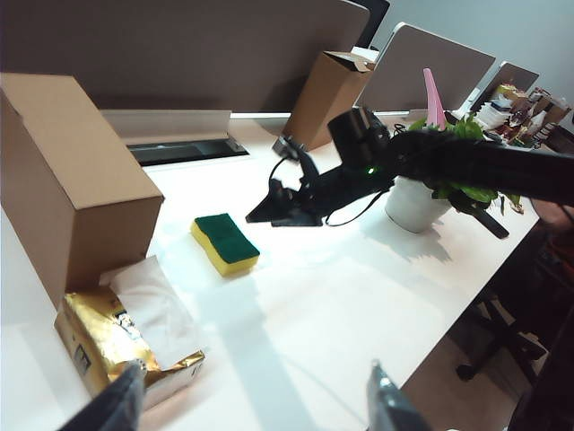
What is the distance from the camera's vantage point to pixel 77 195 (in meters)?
0.38

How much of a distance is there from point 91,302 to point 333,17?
0.88m

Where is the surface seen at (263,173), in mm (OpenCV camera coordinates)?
(-72, -97, 921)

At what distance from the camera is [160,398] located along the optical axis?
443 millimetres

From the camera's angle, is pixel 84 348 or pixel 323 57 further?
pixel 323 57

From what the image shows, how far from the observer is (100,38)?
0.67 meters

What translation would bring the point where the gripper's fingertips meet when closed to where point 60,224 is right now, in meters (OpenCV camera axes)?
(-0.222, -0.030, 0.309)

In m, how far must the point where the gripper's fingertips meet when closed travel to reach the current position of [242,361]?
0.47

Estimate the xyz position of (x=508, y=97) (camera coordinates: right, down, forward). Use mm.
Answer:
(1333, -745, 2559)

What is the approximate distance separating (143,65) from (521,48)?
3.65 meters

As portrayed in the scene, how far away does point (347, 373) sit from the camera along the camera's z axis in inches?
23.47

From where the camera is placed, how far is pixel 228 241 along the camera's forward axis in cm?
65.2

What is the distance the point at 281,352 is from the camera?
1.876 ft

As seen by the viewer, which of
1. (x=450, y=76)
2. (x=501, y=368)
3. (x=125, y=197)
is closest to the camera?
(x=125, y=197)

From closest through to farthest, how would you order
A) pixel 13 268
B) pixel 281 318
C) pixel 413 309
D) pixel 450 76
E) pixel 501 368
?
pixel 13 268
pixel 281 318
pixel 413 309
pixel 450 76
pixel 501 368

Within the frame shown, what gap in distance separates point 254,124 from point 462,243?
65.2 cm

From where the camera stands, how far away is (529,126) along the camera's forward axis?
2650mm

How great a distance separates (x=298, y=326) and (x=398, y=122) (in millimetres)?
1314

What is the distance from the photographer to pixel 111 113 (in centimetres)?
74.1

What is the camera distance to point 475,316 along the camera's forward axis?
2249 millimetres

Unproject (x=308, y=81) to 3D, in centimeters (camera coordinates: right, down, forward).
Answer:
(3.6, -34.6, 104.2)

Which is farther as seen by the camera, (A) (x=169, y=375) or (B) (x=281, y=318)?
(B) (x=281, y=318)

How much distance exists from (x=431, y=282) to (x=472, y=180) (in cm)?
46.9

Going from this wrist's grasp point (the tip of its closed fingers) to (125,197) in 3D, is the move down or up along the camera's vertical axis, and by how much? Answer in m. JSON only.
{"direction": "up", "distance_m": 0.057}

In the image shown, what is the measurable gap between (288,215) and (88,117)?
0.27m

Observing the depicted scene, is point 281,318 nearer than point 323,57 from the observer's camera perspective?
Yes

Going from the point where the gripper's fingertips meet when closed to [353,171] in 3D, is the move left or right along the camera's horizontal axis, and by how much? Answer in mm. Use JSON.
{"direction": "right", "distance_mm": 90}
